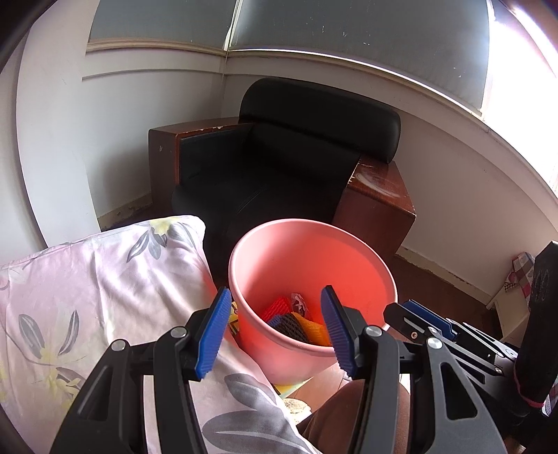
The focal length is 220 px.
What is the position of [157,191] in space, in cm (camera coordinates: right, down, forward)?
(-48.3, -18.4, 76.0)

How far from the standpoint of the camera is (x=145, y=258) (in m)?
0.26

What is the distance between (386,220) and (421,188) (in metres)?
0.77

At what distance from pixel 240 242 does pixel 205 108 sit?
1.33 m

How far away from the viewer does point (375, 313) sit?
26.6 cm

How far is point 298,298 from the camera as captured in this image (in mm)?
412

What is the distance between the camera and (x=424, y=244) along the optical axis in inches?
43.45

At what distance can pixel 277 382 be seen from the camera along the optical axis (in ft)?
1.04

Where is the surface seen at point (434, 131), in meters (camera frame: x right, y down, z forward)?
(0.783, -0.527, 0.764)

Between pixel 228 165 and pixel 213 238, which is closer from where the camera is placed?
pixel 213 238

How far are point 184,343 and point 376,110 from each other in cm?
105.0

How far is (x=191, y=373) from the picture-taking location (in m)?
0.06

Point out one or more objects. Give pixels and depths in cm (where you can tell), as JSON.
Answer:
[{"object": "pink floral pillow", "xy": [87, 290]}, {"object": "pink trash bucket", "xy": [352, 258], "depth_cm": 33.8}, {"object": "black armchair", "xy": [279, 168], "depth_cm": 95.1}]

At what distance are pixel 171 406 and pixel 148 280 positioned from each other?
231mm

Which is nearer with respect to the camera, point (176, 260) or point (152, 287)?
point (152, 287)

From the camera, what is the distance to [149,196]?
1123 mm

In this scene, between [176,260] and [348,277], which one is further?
[348,277]

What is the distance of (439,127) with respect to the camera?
725 mm
